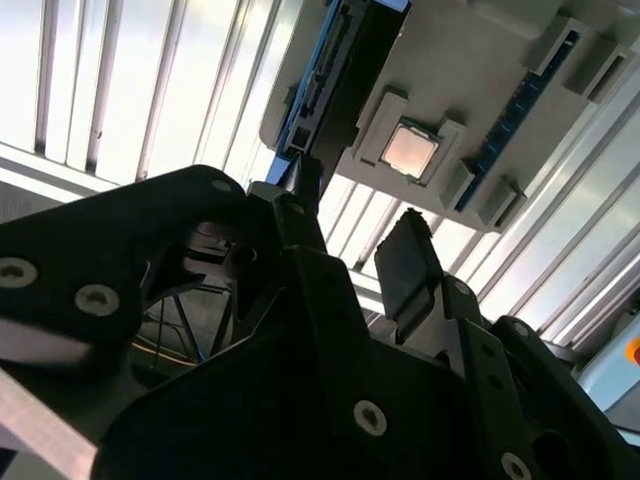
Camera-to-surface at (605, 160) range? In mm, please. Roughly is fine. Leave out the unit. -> 329
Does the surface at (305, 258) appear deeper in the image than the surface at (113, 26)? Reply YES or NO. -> NO.
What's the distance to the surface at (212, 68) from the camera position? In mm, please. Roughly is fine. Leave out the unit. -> 306
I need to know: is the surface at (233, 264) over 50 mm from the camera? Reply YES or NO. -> YES.
